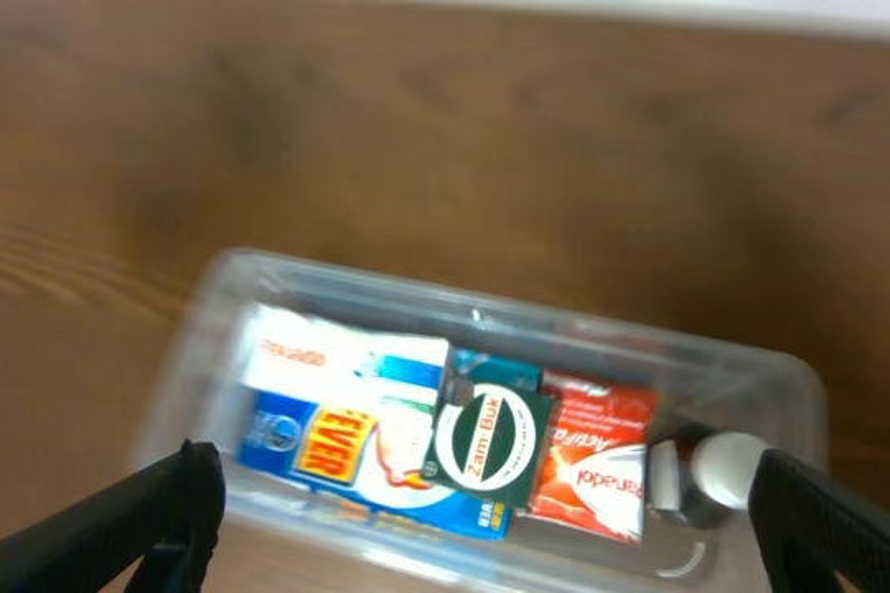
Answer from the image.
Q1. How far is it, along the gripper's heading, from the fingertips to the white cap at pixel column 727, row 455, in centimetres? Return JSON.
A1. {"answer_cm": 10.8}

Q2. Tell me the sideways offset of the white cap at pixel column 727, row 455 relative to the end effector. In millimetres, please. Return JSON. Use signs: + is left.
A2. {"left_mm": -103}

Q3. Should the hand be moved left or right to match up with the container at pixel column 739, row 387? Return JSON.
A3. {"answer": "right"}

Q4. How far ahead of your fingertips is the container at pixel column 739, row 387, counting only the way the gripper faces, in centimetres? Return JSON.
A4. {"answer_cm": 17.3}

